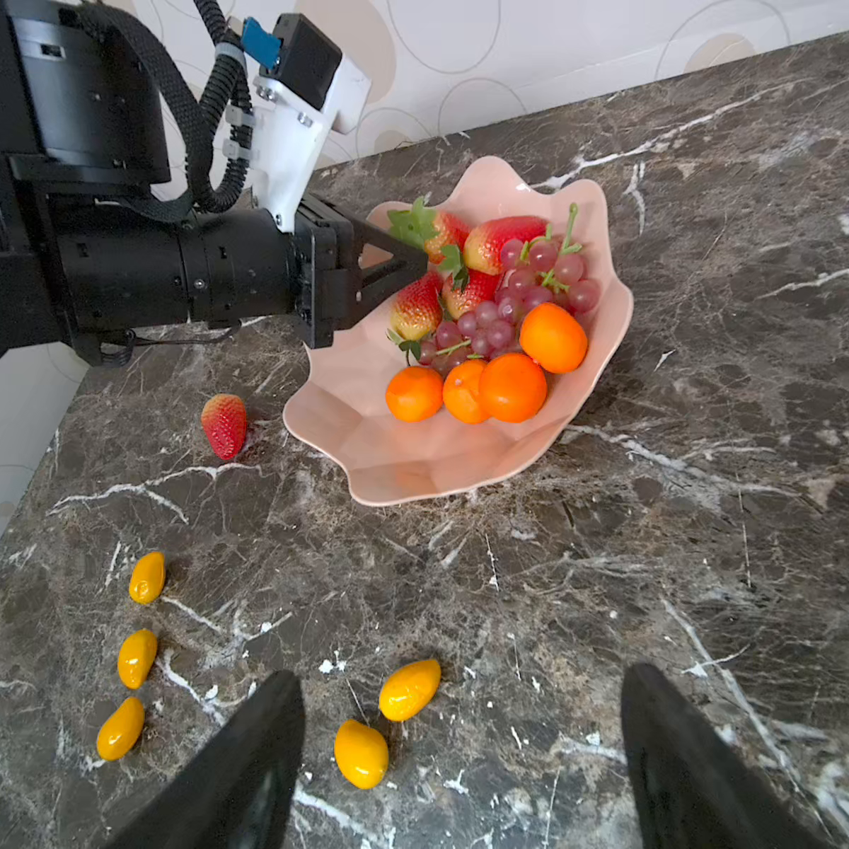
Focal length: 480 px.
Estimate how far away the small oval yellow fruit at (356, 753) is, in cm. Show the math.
Physical span: about 3.4 cm
Edge pixels: (334, 744), (387, 767)
Apparent span = sqrt((387 - 334)^2 + (767 - 744)^2) = 58 px
Depth = focal length * physical span / apparent span = 480 * 3.4 / 58 = 28.1 cm
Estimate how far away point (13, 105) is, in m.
0.177
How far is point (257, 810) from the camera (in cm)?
7.6
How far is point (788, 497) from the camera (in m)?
0.255
